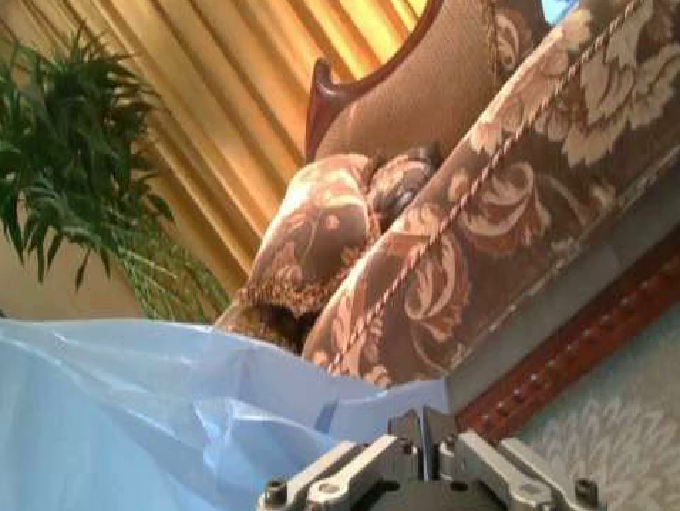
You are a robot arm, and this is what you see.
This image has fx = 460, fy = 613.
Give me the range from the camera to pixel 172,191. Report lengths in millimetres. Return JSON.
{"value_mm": 2768}

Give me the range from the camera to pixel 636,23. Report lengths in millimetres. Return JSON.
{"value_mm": 617}

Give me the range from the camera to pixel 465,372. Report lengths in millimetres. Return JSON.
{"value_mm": 887}

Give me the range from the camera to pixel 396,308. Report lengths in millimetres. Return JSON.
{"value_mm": 837}

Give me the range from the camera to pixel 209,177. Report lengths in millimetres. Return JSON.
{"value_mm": 2692}

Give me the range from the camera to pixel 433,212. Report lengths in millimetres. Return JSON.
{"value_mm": 801}

